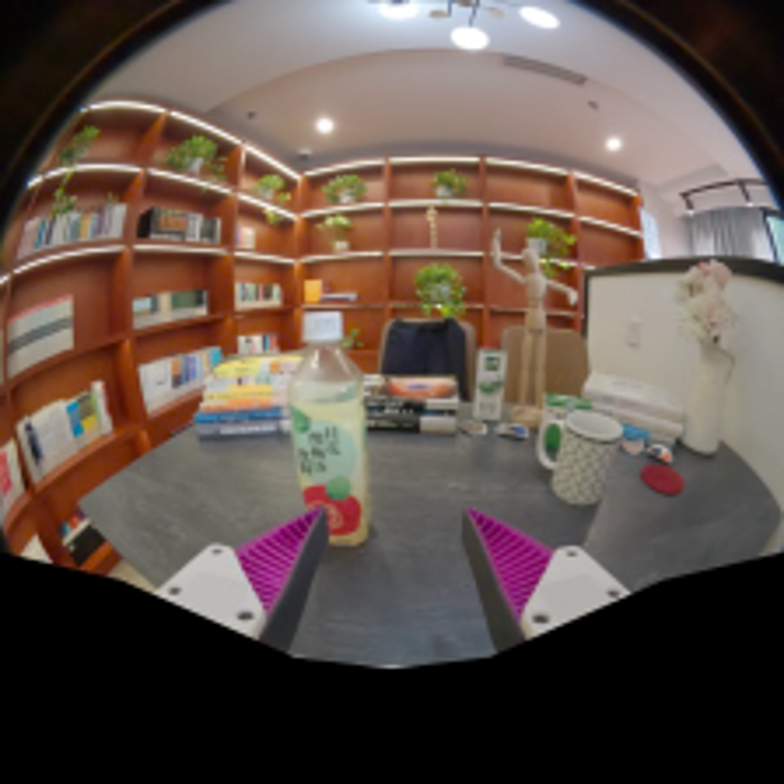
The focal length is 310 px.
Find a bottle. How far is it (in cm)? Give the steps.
Pixel: (327, 449)
Opposite edges: (291, 432), (364, 425)
Span in pixels = sqrt((364 - 291)**2 + (432 - 425)**2) = 73 px
True span ~ 6.2 cm
Depth = focal length * true span / span in pixels = 310 * 6.2 / 73 = 26.3 cm
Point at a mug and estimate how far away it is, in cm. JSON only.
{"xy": [582, 453], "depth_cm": 31.7}
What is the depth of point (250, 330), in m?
2.238
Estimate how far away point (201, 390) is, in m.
1.722
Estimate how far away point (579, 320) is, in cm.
213.7
